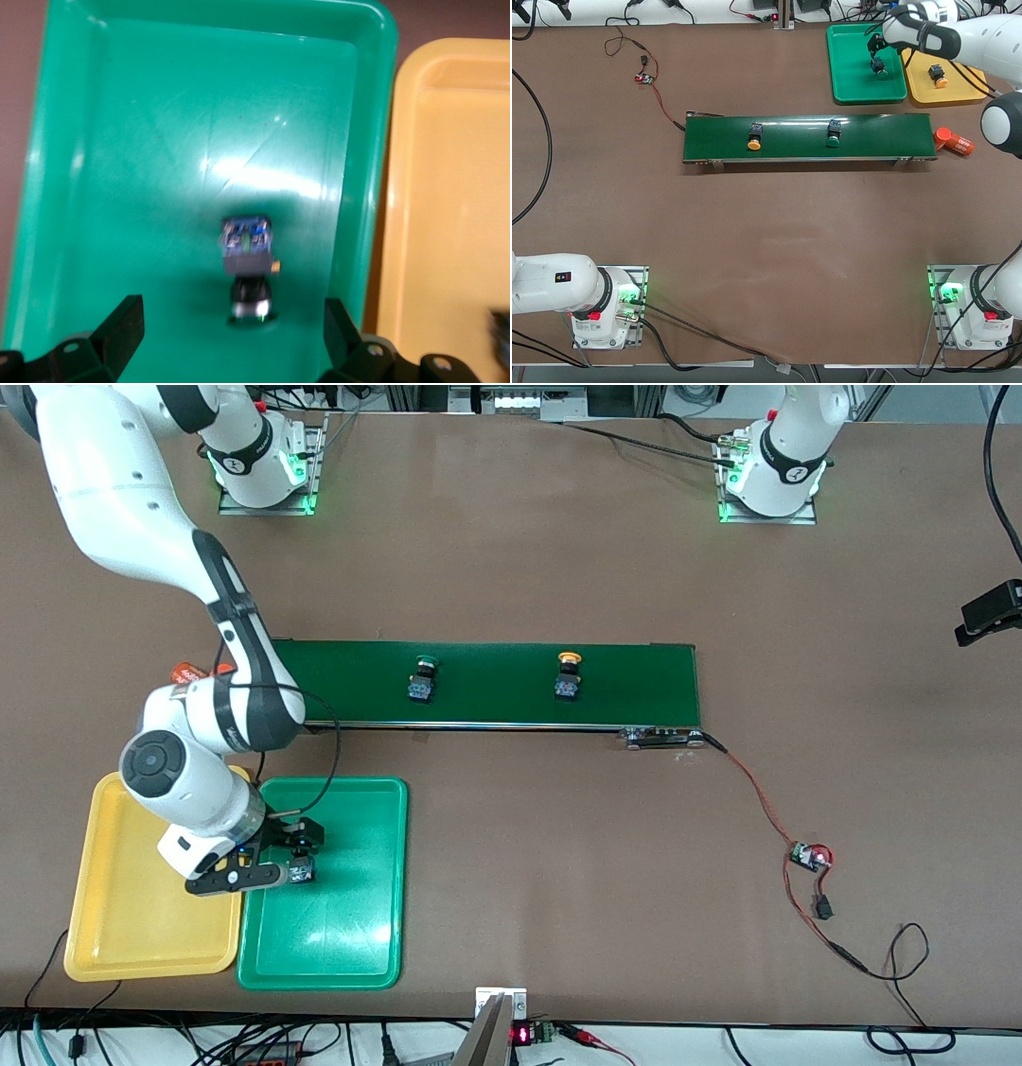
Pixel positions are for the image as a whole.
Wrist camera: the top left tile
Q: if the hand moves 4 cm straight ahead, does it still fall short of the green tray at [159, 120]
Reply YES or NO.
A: YES
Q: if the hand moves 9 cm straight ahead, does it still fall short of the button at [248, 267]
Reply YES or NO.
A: NO
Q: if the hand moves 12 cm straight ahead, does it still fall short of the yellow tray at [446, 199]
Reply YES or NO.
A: NO
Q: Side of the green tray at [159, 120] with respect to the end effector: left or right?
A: left
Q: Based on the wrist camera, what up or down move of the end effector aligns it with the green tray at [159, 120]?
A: 10.7 cm up
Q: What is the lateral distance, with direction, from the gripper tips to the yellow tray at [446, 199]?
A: 15.5 cm to the right
